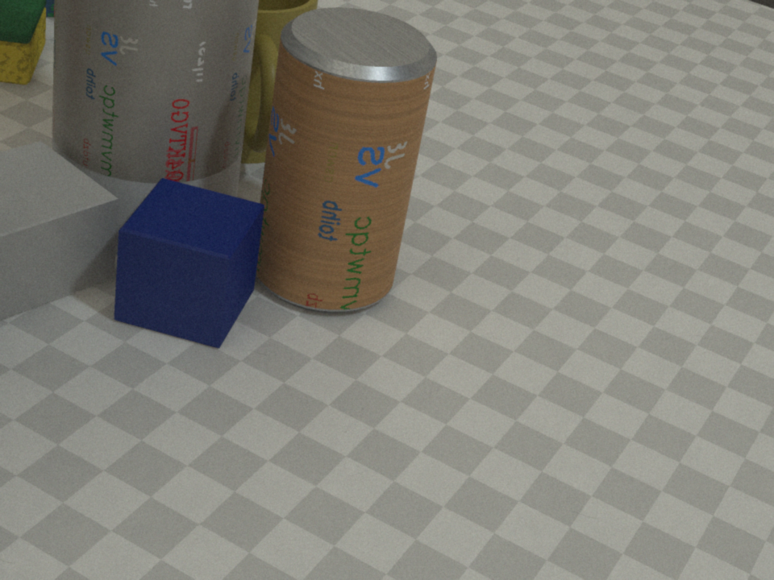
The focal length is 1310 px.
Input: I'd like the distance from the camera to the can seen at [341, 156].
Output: Roughly 542 mm.
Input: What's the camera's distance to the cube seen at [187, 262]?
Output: Roughly 536 mm.
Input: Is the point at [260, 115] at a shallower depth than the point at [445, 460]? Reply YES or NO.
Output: NO.
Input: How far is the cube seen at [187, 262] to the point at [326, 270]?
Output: Roughly 66 mm.
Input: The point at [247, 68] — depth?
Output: Roughly 586 mm.
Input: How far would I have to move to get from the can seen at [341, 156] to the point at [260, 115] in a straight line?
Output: Roughly 111 mm.
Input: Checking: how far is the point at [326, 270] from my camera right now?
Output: Roughly 573 mm.
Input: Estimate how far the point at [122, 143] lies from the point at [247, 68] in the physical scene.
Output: Roughly 65 mm.
